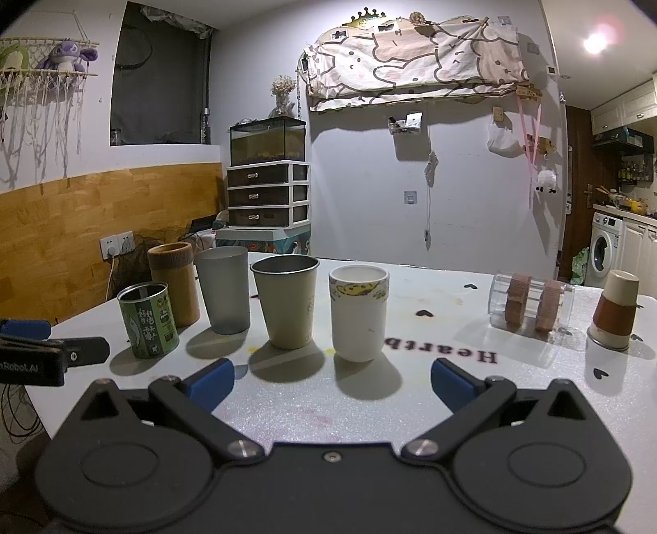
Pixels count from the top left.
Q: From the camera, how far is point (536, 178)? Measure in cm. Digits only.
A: 95
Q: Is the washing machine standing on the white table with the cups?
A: No, it's in the background.
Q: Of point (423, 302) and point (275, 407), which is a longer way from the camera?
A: point (423, 302)
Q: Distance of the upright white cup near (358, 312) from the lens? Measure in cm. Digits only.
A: 31
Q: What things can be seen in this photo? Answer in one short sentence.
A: There are several cups, a green can and a clear cylinder on a white table, with drawers, a glass tank, plush toys and a washing machine behind.
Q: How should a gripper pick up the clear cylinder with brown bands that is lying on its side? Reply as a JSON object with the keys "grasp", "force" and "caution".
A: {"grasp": "close the jaws across its sides, around the middle", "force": "gentle", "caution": "it may roll when touched"}
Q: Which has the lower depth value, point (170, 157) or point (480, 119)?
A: point (480, 119)
